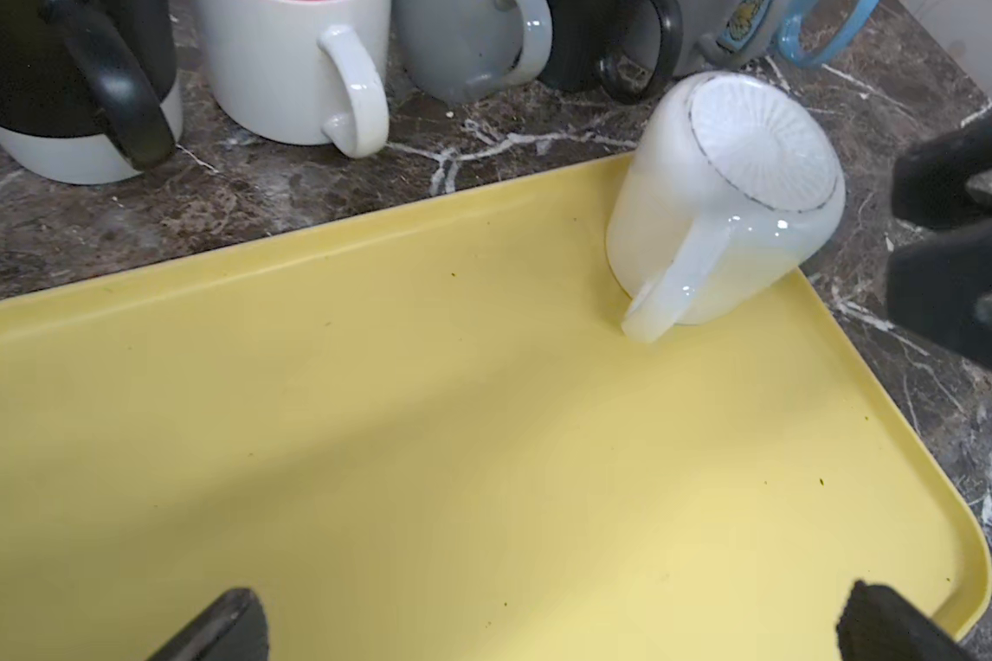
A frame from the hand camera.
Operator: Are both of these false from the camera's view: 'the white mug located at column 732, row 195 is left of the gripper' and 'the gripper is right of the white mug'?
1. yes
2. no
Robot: 1
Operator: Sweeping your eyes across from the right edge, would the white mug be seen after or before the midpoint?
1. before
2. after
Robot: 1
